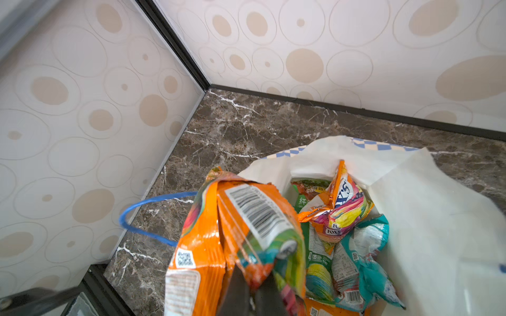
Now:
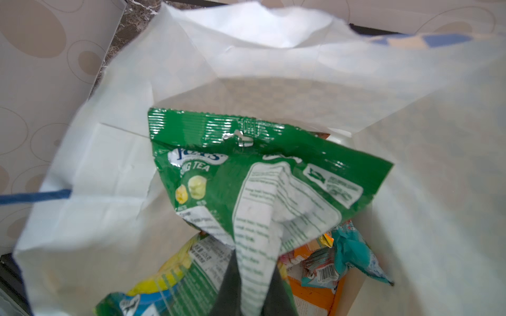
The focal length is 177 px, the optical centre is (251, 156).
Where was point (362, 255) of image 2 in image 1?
[377, 282]
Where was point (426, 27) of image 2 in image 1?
[422, 115]
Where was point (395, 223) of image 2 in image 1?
[402, 255]
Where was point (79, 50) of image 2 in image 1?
[172, 121]
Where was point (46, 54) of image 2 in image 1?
[155, 124]
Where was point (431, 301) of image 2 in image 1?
[426, 306]
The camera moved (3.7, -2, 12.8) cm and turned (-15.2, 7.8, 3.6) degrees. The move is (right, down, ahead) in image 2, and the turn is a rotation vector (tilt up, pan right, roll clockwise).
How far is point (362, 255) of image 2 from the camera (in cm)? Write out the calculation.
In image 1: (377, 282)
Lens distortion: small, but non-square pixels can throw off triangulation
Estimated depth ≈ 20.1 cm
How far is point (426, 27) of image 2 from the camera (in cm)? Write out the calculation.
In image 1: (422, 115)
Lens distortion: small, but non-square pixels can throw off triangulation
Estimated depth ≈ 31.9 cm
